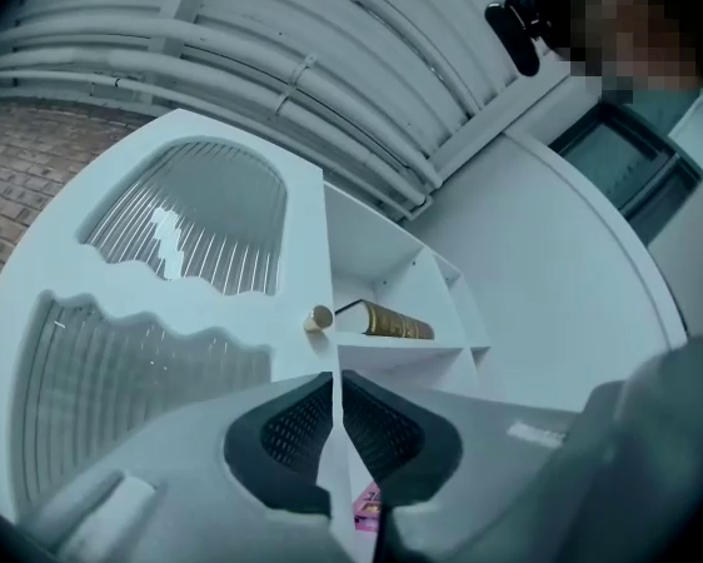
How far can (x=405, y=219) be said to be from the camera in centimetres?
150.8

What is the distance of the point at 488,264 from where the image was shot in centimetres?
94.7

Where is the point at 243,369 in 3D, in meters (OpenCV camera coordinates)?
(-0.075, 0.063, 0.115)

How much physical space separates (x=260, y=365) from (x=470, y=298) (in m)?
0.775

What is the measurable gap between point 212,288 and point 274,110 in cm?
90.3

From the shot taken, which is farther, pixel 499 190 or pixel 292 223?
pixel 499 190

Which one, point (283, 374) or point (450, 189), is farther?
point (450, 189)

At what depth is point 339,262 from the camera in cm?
58.4

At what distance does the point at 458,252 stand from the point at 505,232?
0.307 metres

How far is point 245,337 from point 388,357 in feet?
0.861

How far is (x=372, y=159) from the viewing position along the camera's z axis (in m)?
0.876

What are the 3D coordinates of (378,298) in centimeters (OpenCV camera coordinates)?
(9.7, 6.1, 67.9)

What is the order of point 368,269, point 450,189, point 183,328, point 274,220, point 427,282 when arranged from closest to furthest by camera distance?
point 183,328
point 274,220
point 427,282
point 368,269
point 450,189

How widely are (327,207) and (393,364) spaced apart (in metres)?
0.419

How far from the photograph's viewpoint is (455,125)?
105.0 cm

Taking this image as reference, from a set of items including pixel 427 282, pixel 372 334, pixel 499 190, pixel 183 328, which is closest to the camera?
pixel 183 328

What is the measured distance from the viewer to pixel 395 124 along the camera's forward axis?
3.432 ft

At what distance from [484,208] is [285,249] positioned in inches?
50.97

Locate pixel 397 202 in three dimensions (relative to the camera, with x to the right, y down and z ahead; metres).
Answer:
(0.308, -0.530, 1.193)

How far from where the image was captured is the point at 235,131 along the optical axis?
9.16 inches

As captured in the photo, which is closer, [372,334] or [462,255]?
[372,334]

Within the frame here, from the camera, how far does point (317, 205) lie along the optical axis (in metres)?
0.263

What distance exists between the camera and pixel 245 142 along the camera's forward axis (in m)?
0.236
